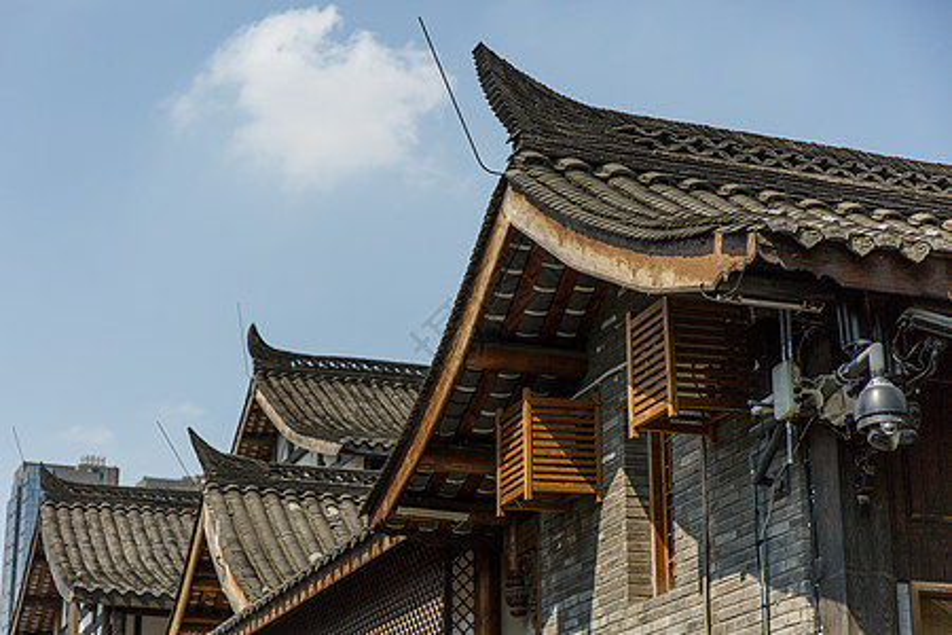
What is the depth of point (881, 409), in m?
7.85
